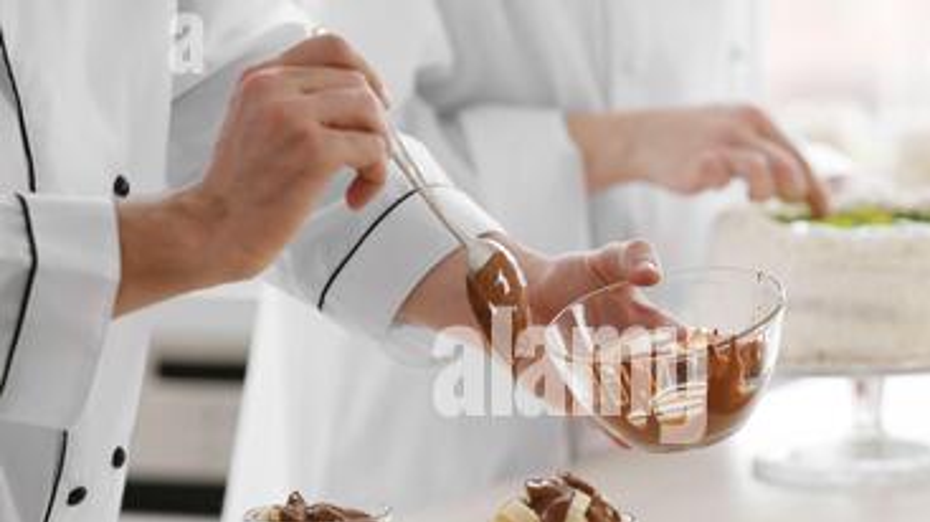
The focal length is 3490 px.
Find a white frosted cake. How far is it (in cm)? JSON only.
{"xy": [888, 277], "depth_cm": 249.8}
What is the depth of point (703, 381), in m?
1.99
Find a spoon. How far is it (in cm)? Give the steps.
Pixel: (480, 264)
Edges: (394, 127), (515, 363)
Apparent size = √((515 − 394)² + (363 − 127)²) = 265 px
Real size ≈ 15.7 cm
Depth = focal length × real size / apparent size = 3490 × 15.7 / 265 = 206.8 cm
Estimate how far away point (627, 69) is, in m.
2.84
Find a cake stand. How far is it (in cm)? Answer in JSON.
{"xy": [872, 434], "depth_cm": 253.6}
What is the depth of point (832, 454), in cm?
252.5
